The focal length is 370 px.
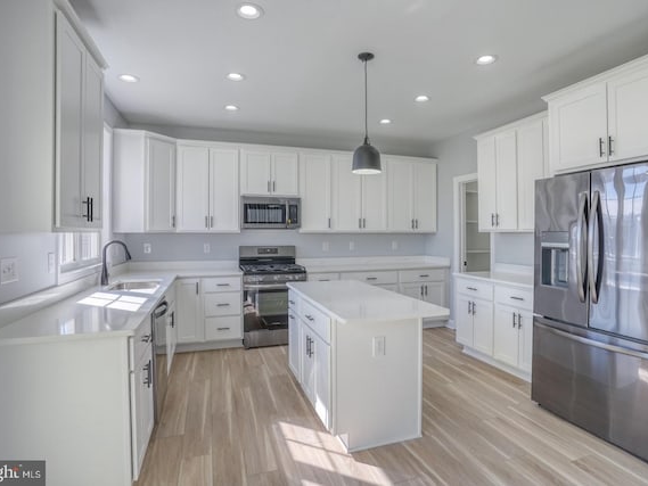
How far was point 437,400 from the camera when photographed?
291cm

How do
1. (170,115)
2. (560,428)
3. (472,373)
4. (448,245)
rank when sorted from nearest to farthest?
(560,428) → (472,373) → (170,115) → (448,245)

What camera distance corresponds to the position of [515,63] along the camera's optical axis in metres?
2.84

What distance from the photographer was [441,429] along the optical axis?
8.12ft

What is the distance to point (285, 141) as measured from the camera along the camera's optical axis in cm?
508

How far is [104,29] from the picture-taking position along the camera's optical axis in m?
2.41

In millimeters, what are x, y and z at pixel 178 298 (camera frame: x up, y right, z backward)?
(-609, -1587, -4085)

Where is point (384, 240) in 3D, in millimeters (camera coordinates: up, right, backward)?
(34, 898, -5475)

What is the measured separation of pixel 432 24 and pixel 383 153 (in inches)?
125

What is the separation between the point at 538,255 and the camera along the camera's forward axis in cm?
281

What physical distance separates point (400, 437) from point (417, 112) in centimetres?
322

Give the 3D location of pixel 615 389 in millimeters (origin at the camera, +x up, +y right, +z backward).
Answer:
(-895, 1779, -2225)

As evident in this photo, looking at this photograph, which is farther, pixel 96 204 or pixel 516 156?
pixel 516 156

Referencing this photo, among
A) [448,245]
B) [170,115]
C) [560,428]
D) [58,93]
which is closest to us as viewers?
[58,93]

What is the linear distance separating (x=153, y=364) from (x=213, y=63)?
87.5 inches

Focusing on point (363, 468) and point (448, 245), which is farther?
point (448, 245)

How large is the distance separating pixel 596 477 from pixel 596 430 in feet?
1.47

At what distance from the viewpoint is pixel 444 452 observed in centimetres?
223

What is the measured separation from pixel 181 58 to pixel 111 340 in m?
2.11

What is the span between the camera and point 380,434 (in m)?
2.31

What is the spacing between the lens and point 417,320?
2355 mm

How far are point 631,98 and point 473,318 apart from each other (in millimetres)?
2311

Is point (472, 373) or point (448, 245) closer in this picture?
point (472, 373)
